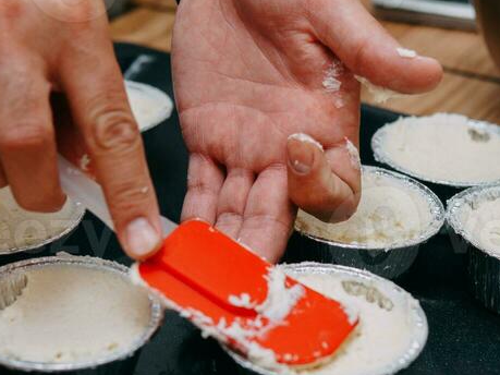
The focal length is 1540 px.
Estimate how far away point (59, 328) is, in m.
0.563
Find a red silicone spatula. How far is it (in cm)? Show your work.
Position in the image: (217, 276)
Endpoints: (58, 158), (328, 357)
Size in pixels = sqrt((328 - 58)^2 + (357 - 158)^2) = 335 px
Actual size: about 12.0 cm
Distance from the camera = focal length * actual size / size in pixels = 1540 * 12.0 / 335 = 55.2 cm
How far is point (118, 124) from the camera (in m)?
0.525
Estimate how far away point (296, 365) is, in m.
0.540
